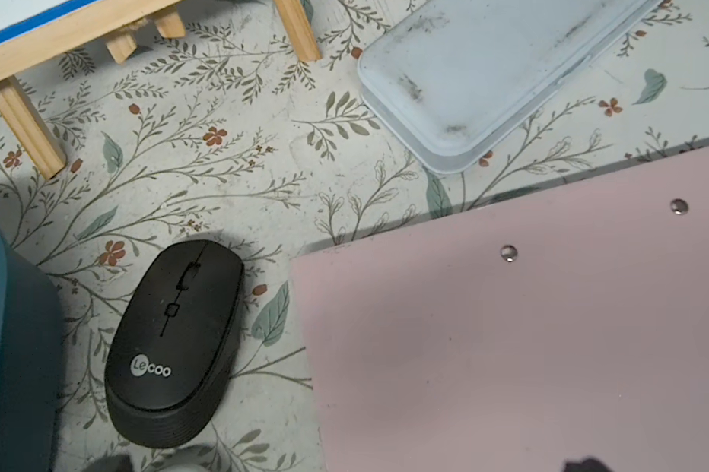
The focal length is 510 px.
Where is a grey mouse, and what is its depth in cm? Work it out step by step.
Location: (173, 350)
Edge pixels: (119, 326), (234, 359)
Apparent size = √((234 − 119)² + (359 − 326)²) = 120 px
True size ≈ 6.0 cm
Depth = focal length × true size ÷ apparent size = 510 × 6.0 ÷ 120 = 25.5 cm
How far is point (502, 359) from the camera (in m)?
0.242
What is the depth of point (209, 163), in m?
0.326
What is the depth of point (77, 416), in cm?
27.0
